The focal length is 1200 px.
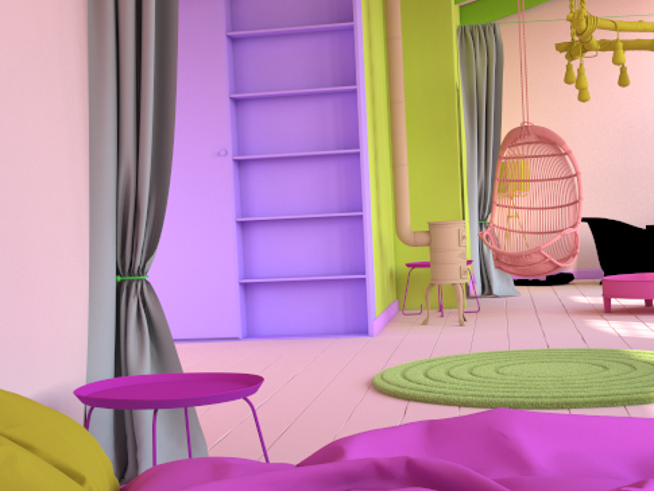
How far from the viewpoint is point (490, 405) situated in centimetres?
569

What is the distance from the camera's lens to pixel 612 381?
604cm

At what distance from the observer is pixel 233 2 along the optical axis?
927 centimetres

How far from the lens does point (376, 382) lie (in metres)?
6.41

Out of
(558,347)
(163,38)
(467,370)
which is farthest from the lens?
(558,347)

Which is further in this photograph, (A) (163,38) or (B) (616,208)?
(B) (616,208)

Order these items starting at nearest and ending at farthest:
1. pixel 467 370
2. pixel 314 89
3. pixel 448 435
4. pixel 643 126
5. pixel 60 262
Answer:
pixel 448 435
pixel 60 262
pixel 467 370
pixel 314 89
pixel 643 126

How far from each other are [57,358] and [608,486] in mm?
2195

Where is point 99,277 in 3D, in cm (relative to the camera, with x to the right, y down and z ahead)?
(-84, 12, 436)

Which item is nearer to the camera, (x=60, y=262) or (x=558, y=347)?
(x=60, y=262)

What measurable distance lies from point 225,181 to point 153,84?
4627mm

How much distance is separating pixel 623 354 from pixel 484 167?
18.0 feet

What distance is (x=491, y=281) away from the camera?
12.1 m

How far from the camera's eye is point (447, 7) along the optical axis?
1098 centimetres

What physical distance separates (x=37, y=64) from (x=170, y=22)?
715 mm

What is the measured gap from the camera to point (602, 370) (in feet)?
21.1

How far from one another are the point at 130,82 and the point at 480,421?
2267mm

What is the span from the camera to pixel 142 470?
4.25 meters

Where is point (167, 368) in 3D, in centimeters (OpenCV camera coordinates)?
(-60, 46, 447)

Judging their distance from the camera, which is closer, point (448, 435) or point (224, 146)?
point (448, 435)

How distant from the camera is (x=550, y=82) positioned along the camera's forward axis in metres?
14.1

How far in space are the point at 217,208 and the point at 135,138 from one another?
182 inches

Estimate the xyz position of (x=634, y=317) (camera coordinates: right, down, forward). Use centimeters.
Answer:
(241, 57, 954)
